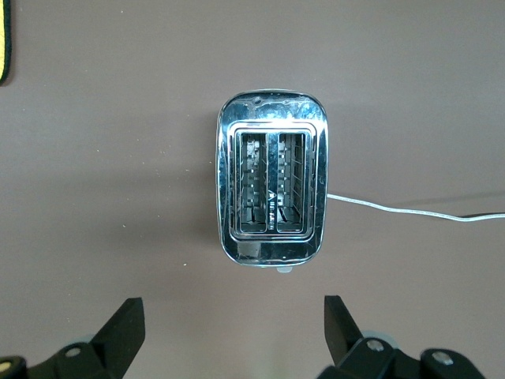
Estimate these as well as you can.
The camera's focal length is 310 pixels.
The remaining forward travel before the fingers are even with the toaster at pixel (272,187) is 26.7 centimeters.
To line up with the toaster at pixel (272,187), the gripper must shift right.
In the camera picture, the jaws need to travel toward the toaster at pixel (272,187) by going up.
